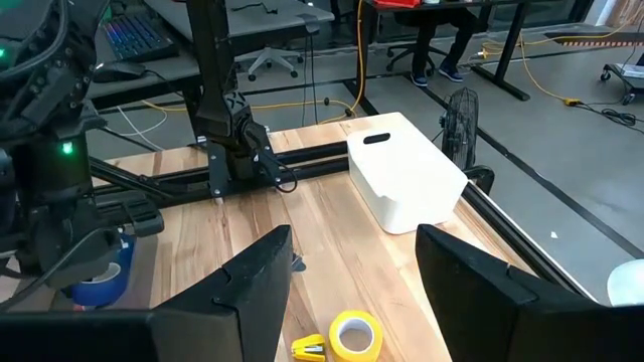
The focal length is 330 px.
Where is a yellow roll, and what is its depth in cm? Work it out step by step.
Position in the image: (354, 320)
Opposite edges: (329, 336), (381, 336)
Apparent size = 381 - 329 = 52 px
True size: about 5.9 cm
Depth = focal length * true size / apparent size = 330 * 5.9 / 52 = 37.4 cm
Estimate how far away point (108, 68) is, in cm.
78.7
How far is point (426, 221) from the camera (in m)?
0.512
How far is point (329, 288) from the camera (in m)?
0.440
